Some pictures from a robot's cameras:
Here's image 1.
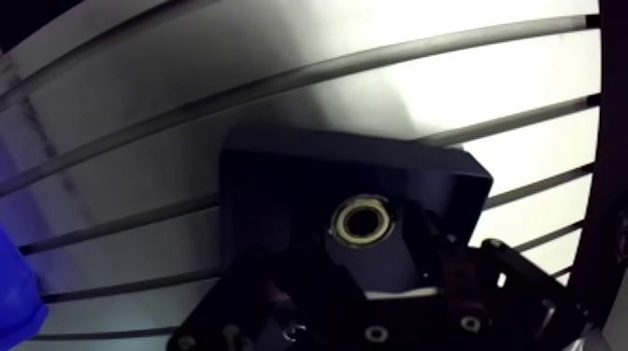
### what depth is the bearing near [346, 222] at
17.7 centimeters

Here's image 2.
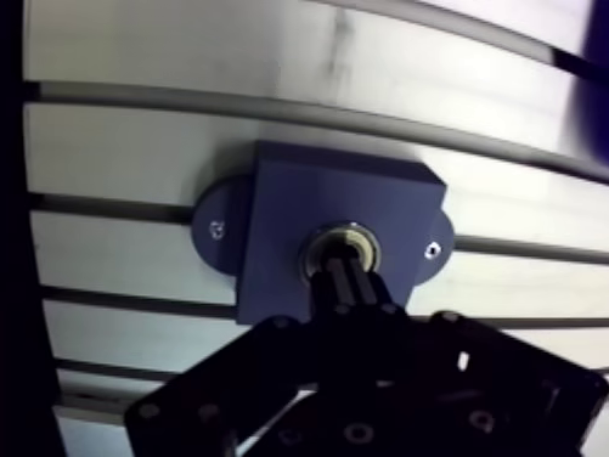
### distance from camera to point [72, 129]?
16.9 centimeters

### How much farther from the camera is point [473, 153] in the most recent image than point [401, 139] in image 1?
2.7 centimeters

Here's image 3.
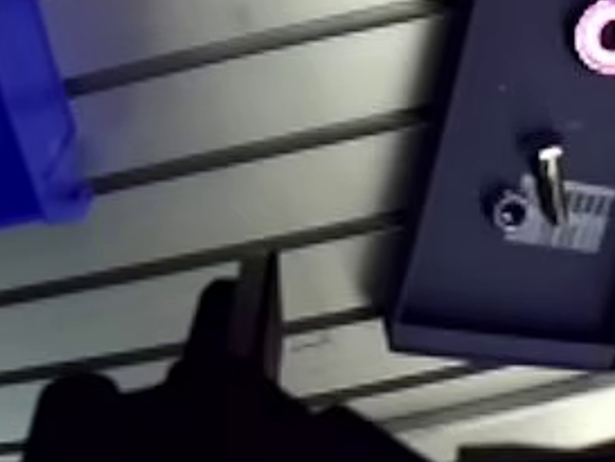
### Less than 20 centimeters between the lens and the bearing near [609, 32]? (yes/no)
no

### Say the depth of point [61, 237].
42.0 centimeters

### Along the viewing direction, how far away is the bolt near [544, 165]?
38.9 centimeters

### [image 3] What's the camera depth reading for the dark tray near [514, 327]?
43.5 centimeters

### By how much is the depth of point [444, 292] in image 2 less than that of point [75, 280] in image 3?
20.3 centimeters

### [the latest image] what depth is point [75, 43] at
37.3 centimeters

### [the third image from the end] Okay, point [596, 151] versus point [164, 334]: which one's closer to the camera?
point [596, 151]

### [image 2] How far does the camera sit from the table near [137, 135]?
17.6 centimeters

